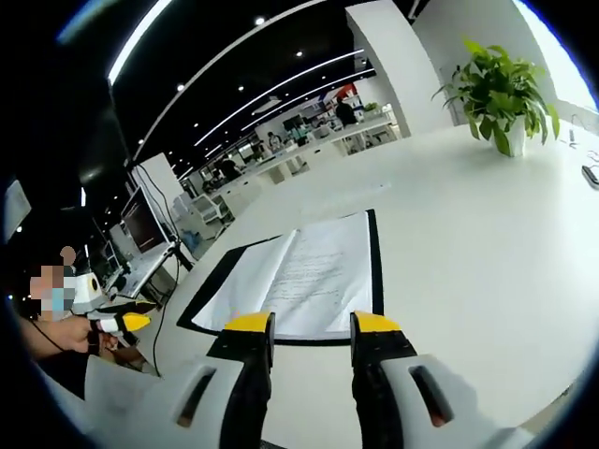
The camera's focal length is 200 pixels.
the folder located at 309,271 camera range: 345 mm.
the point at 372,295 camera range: 246 mm.
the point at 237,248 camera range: 624 mm.
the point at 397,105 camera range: 2128 mm.
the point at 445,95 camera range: 1755 mm.
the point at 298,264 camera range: 377 mm.
